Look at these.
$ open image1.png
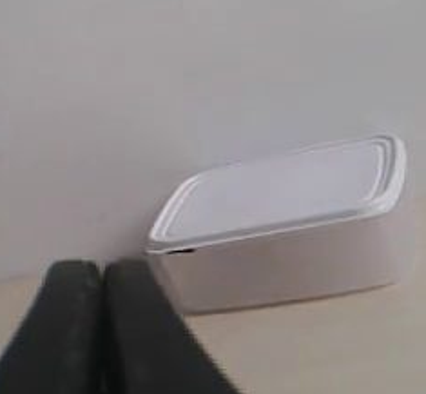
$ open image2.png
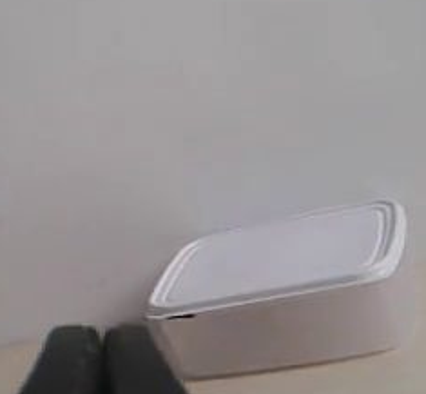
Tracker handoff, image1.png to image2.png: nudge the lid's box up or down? Down
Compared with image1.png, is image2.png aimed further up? Yes
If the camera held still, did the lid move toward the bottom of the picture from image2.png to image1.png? No
